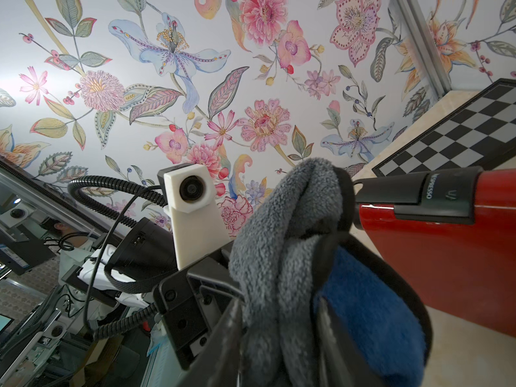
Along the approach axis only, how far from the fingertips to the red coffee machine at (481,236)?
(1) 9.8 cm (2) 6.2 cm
1
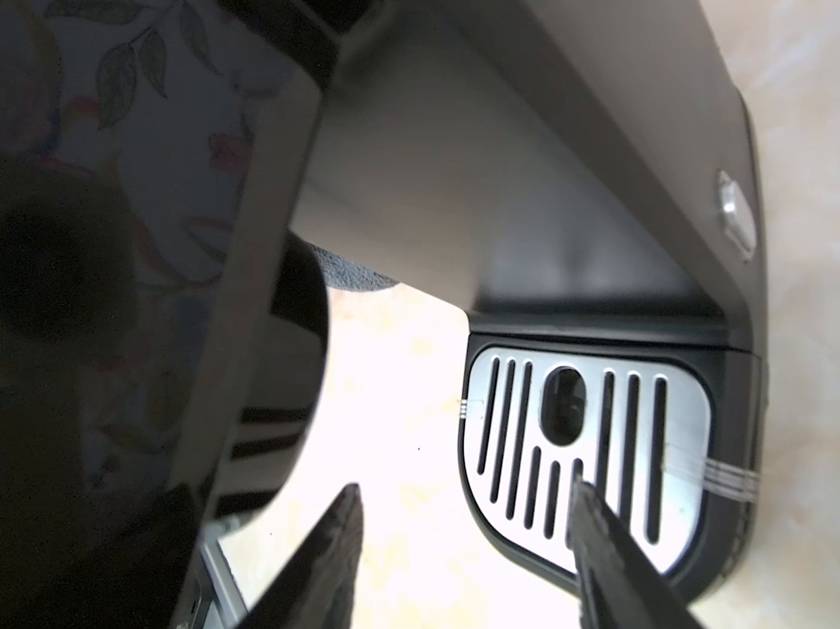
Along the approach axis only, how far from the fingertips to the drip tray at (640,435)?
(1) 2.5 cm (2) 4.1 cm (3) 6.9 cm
2
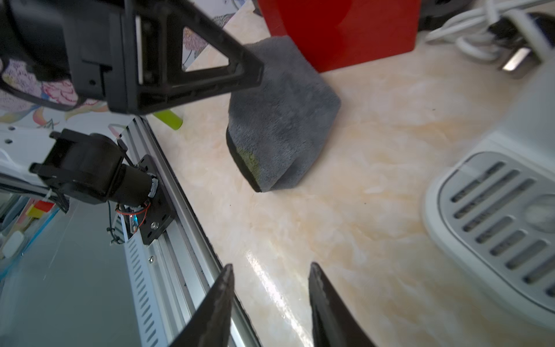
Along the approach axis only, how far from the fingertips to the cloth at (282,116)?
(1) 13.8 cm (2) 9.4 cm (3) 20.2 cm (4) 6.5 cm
1
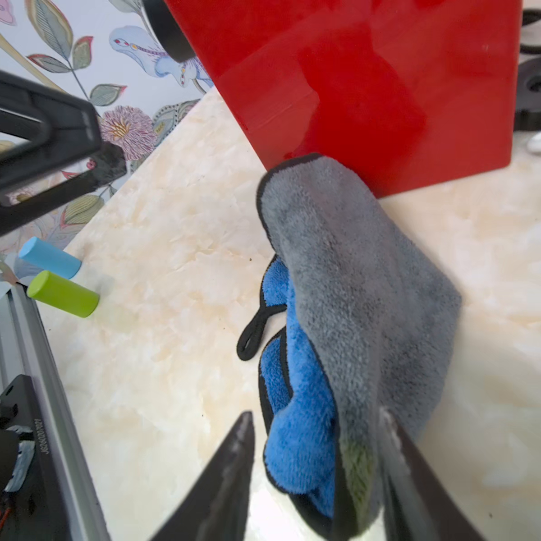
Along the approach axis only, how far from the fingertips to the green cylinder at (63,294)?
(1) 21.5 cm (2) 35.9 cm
1
